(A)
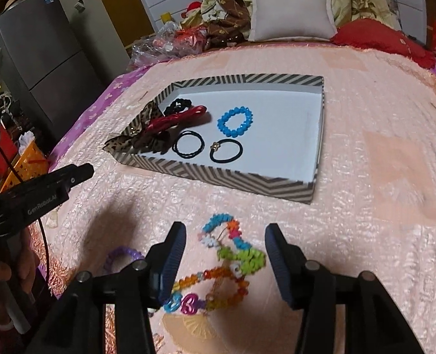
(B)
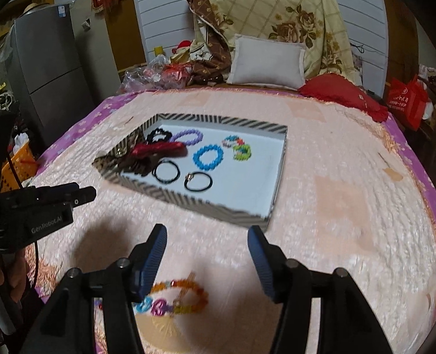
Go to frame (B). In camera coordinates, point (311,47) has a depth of 712 millimeters.
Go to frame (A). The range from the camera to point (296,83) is 297 millimeters.
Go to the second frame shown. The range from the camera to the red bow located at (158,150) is 324 millimeters.
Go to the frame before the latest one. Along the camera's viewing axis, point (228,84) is 364 millimeters out.
